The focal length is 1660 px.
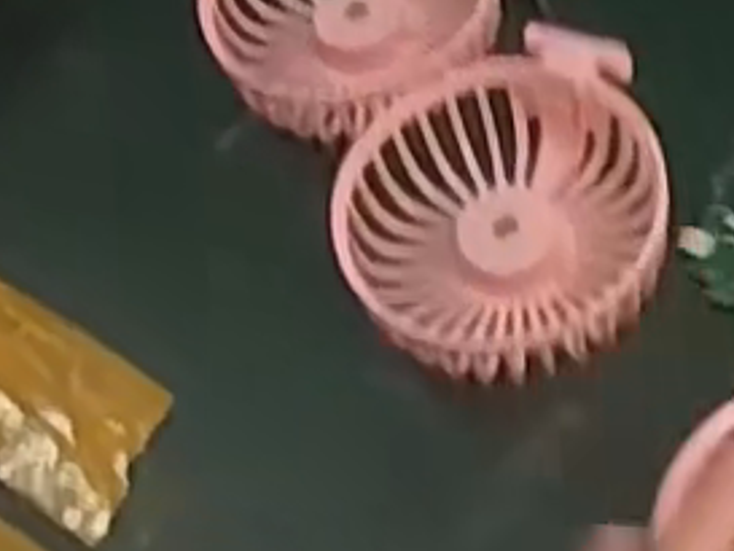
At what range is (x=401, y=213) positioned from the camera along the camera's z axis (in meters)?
0.47

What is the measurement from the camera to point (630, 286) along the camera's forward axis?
43.1 cm

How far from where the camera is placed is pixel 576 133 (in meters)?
0.47

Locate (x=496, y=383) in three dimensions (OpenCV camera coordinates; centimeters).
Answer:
(3.4, 2.8, 44.0)

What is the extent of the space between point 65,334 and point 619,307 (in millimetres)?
160

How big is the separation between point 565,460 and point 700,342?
0.05m

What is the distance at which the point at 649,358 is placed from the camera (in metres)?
0.43

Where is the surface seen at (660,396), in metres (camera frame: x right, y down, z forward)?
(0.076, 0.031, 0.427)

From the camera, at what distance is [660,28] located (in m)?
0.50

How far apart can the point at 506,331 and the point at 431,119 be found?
0.07 m

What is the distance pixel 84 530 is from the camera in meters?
0.45

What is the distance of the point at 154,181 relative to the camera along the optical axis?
1.612 feet

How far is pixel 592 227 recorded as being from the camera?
18.09 inches

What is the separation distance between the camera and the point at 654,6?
50.2 cm

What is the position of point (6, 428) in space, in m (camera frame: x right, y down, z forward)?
(-0.098, 0.042, 0.471)
